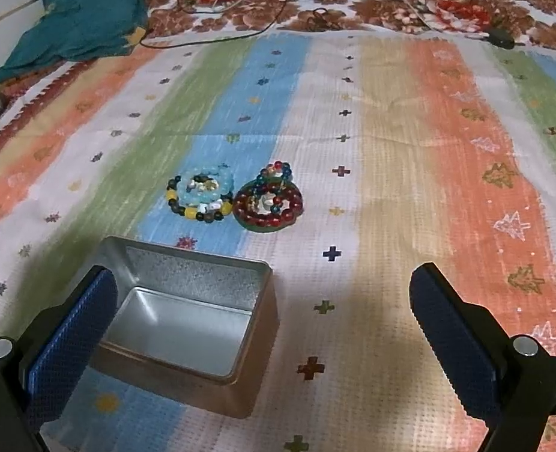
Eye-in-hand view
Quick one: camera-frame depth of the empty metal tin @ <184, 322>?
About 28.9cm
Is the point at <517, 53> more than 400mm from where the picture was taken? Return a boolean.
True
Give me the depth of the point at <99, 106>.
About 57.7cm
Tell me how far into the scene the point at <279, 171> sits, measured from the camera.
About 39.8cm
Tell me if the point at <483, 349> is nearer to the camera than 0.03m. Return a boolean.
False
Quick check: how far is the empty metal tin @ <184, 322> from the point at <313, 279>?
About 11.3cm
